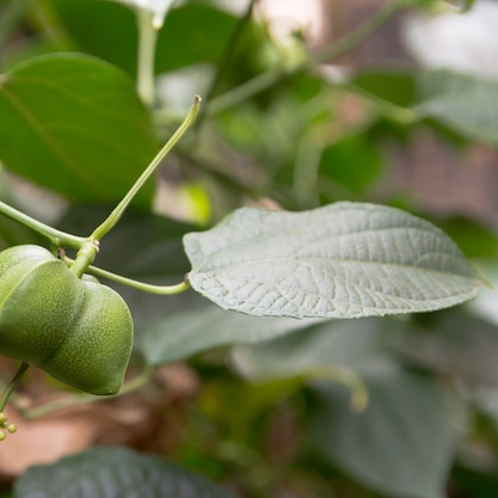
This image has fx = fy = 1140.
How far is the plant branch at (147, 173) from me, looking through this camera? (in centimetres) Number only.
24.8
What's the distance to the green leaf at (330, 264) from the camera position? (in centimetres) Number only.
26.4
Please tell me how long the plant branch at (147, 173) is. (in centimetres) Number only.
3.8
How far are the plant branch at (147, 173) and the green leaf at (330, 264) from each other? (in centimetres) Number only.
4.9
